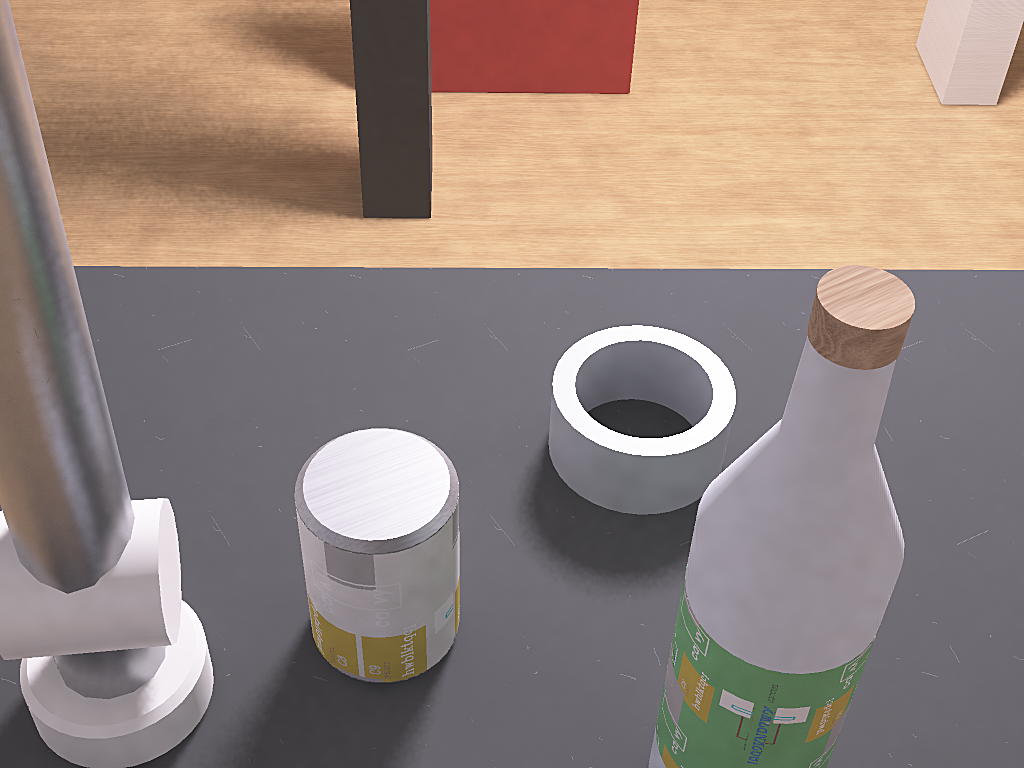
Operator: the depth at the bottle at (793, 554)?
Robot: About 46.7 centimetres.
Operator: So how far is the bottle at (793, 554) from the can at (380, 553)?
Robot: About 19.7 centimetres.
Operator: Need the farther of the can at (380, 553) and the point at (209, 188) from the camera.
Robot: The point at (209, 188).
Operator: Can you tell how far the point at (300, 198) is from the camera?
Robot: About 209.6 centimetres.
Operator: what depth is the point at (713, 30) at
Robot: About 248.0 centimetres.
Operator: which of the point at (88, 459) and the point at (654, 356) does the camera see from farther away
Robot: The point at (654, 356).
Operator: The point at (117, 635) further away than the point at (915, 418)?
Robot: Nope.
